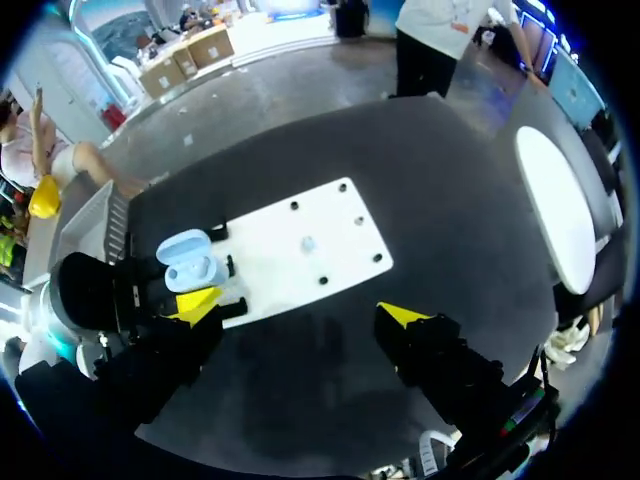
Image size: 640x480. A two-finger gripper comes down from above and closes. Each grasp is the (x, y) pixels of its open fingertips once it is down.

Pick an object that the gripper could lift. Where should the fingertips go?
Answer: [[298, 251], [318, 235]]

